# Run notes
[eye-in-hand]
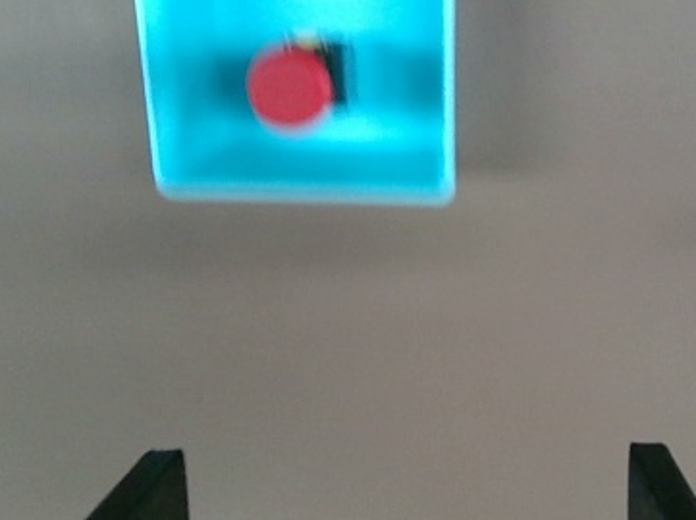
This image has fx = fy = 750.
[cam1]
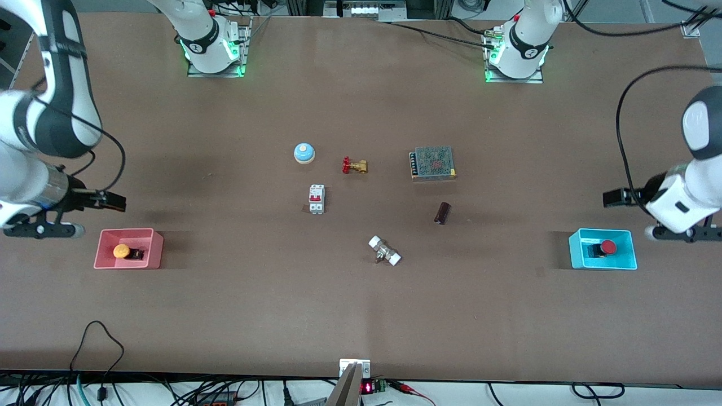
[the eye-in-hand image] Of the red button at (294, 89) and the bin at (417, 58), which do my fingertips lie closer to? The red button.
